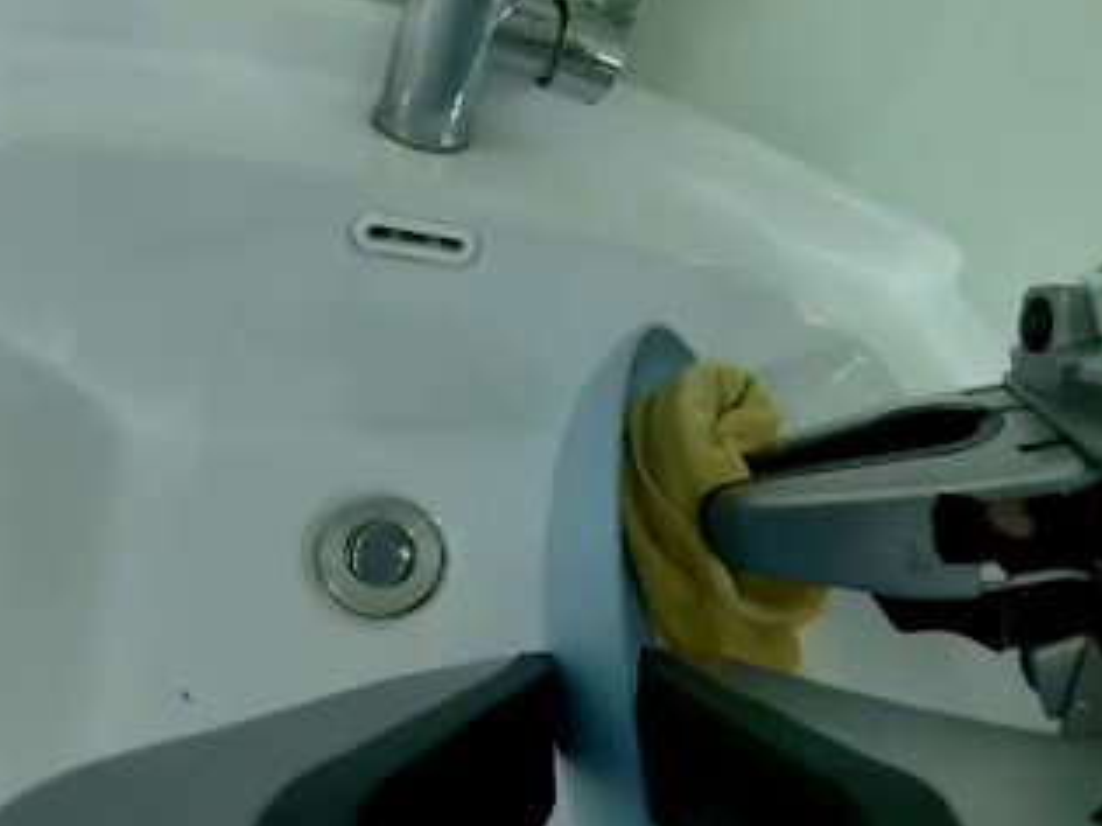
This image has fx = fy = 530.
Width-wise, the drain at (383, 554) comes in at 6.2 centimetres.
